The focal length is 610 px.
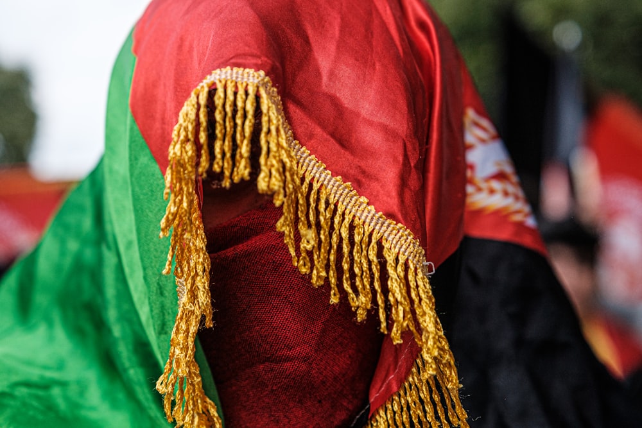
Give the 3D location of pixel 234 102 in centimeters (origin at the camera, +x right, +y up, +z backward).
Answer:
(-15, 19, -103)

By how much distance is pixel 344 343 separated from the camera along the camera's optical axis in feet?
4.39

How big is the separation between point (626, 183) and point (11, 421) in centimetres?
624

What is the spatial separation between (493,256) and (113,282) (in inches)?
40.9

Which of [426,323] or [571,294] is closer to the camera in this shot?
[426,323]

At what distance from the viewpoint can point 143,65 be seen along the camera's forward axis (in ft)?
4.53

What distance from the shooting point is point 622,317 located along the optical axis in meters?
6.09

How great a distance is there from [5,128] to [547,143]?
3305 cm

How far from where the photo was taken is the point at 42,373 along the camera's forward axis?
4.91 ft

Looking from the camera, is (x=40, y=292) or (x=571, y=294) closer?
(x=40, y=292)

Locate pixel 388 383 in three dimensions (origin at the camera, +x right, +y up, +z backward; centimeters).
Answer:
(14, -36, -128)

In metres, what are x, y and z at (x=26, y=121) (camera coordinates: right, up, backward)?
(-16.32, 5.12, -33.84)

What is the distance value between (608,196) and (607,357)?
5.78 ft

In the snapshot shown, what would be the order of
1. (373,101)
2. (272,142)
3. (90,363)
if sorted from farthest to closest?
(90,363) > (373,101) > (272,142)

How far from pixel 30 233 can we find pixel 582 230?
8.14m

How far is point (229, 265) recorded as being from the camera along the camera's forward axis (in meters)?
1.27

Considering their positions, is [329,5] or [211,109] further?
[329,5]

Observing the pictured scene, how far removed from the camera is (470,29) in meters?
11.7

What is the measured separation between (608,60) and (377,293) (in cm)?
1139

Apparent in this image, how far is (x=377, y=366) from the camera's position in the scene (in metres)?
1.34

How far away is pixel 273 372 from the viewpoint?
1.33 meters

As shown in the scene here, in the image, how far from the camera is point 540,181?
20.9 ft

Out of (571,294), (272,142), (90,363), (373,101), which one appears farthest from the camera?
(571,294)
